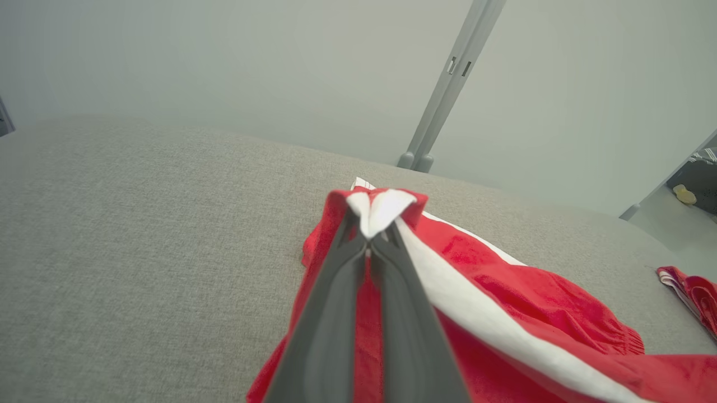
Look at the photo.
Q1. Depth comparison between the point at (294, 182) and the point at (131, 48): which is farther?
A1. point at (131, 48)

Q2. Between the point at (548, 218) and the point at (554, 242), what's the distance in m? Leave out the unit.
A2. 0.071

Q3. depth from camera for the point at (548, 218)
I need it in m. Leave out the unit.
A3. 0.412

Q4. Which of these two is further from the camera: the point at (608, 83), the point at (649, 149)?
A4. point at (649, 149)

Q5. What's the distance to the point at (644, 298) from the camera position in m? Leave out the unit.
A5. 0.328

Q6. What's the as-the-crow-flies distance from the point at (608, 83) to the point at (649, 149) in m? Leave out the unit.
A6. 0.343

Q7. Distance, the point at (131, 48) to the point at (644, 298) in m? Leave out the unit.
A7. 0.880

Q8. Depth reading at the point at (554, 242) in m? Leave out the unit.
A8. 0.354

